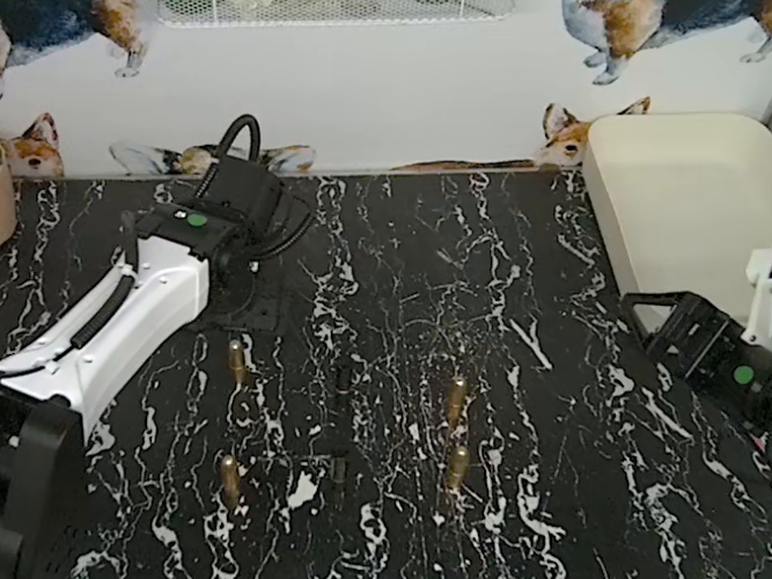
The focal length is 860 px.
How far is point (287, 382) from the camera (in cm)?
102.4
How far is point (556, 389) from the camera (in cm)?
101.4
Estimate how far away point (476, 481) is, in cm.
94.3
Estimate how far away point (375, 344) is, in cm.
106.1
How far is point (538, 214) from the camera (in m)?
1.200
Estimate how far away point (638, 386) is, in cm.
101.8
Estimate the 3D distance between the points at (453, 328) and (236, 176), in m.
0.429
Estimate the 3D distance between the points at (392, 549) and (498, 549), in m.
0.109
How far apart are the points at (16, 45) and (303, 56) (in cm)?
36.7
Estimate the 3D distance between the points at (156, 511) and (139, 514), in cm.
1.8
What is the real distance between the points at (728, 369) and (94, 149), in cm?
88.6
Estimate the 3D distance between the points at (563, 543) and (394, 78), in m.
0.604
